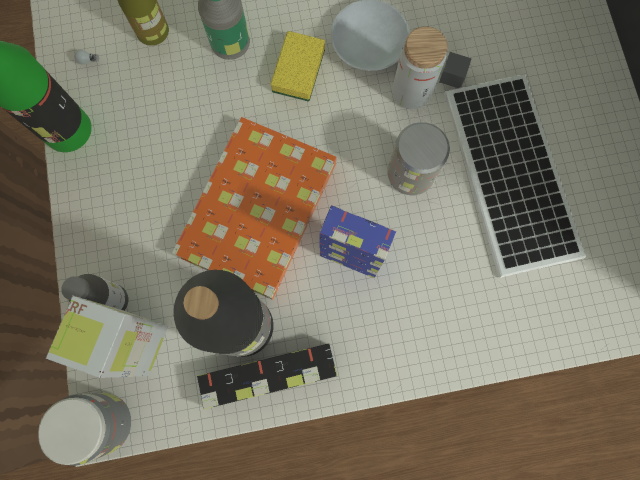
Q: How much further from the camera does the bowl at 369,34 appear to be than the box at 266,376? Measure in mm.
A: roughly 150 mm
Q: What's the distance from my viewpoint to the bottle at 95,290? Measure in mm.
A: roughly 760 mm
Q: How much extra depth does the spot at 111,464 have over the spot at 282,226? Measure in mm.
A: roughly 791 mm
Q: From the camera, how far is the block at 455,70? Measure in mm.
A: roughly 905 mm
Q: how far apart the bottle at 95,290 and the box at 266,376
Measure in mm.
A: roughly 251 mm
Q: Give the depth of the spot at 531,206 relative to the camera. Measure in mm.
A: roughly 877 mm
Q: The spot at 28,42 or the spot at 323,46, which one's closer?
A: the spot at 323,46
Q: Estimate the camera's range to the spot at 312,171. Measure in mm.
A: roughly 875 mm
